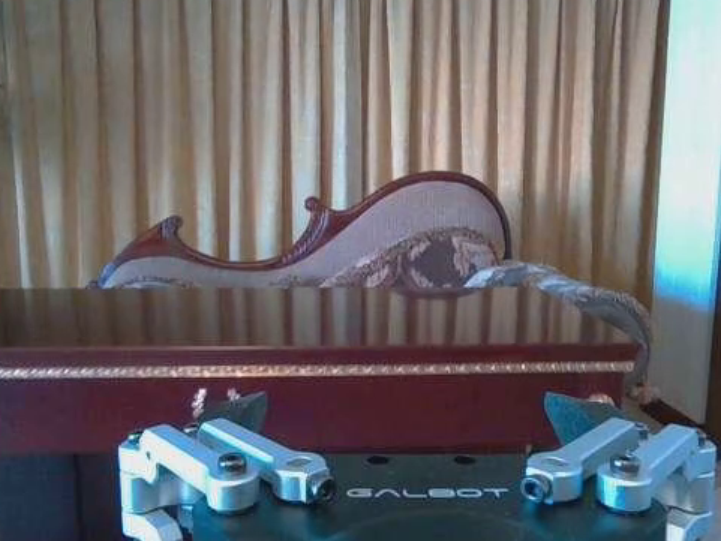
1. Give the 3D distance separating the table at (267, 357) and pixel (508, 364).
Just about 0.34 m.
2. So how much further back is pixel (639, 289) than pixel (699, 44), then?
by 0.77 m
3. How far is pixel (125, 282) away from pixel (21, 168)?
It comes to 1.08 m.
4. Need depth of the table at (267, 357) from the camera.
0.81 m or so.
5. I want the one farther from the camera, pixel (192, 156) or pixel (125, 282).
pixel (192, 156)
